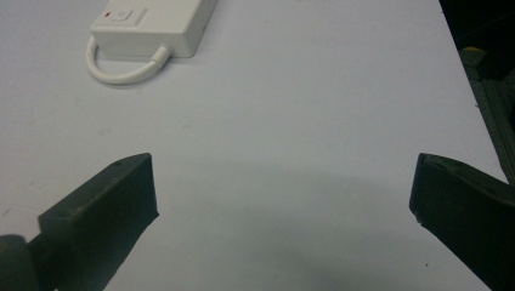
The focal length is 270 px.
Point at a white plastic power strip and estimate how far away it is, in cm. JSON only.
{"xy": [152, 28], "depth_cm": 21.6}
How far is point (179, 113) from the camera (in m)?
0.19
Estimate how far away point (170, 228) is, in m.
0.14
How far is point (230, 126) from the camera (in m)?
0.18
